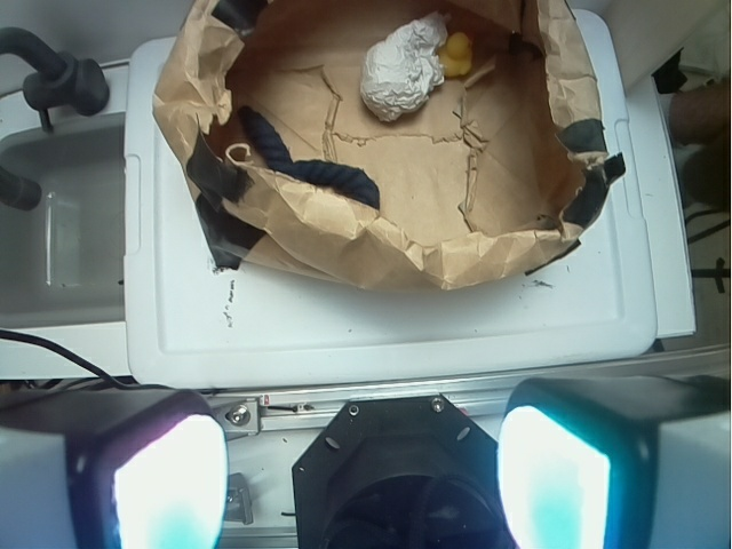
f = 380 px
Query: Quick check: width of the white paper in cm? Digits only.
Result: 5.0
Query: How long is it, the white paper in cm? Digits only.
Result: 7.6
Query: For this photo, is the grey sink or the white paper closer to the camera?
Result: white paper
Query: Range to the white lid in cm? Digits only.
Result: 28.1
